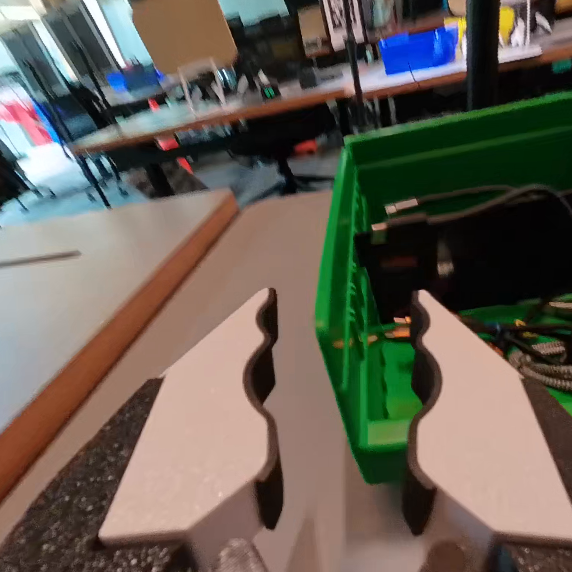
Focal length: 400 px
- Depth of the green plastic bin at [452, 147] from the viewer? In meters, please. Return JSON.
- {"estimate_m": 0.355}
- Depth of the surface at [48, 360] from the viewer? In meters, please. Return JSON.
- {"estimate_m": 0.338}
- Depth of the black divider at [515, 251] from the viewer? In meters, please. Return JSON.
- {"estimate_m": 0.246}
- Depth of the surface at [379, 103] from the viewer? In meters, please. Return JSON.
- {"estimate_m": 1.692}
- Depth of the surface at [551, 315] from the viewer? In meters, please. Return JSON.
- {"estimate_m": 0.241}
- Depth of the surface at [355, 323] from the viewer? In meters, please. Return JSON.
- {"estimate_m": 0.187}
